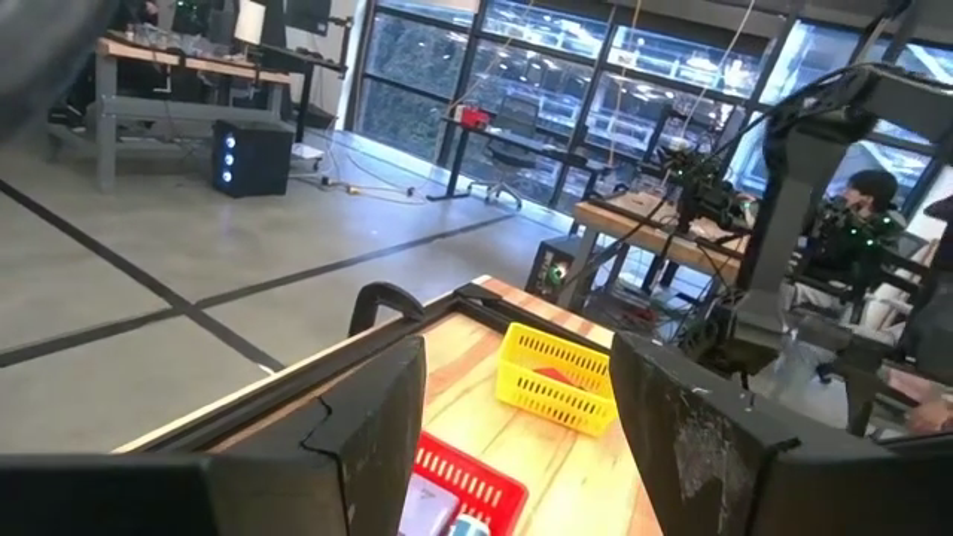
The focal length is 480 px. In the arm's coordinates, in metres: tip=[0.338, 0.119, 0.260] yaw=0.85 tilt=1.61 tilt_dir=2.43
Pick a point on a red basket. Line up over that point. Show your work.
Red basket: pixel (492, 493)
Spot straight below the gripper: below the image
Error right in the image ≈ 0.062 m
Error up in the image ≈ 0.206 m
Image right, in the arm's axes = (cos(yaw), sin(yaw)) = (cos(0.85), sin(0.85)) = (0.660, 0.751)
Image up, in the arm's axes = (-sin(yaw), cos(yaw)) = (-0.751, 0.660)
Move = error right * image right + error up * image up = 0.062 * (0.660, 0.751) + 0.206 * (-0.751, 0.660) = (-0.114, 0.183) m
Target = tip + move = (0.338, 0.119) + (-0.114, 0.183) = (0.224, 0.302) m
Distance to move = sqrt((-0.114)^2 + 0.183^2) = 0.216 m
Lined up already (within 0.02 m)? 0.216 >= 0.02, so no
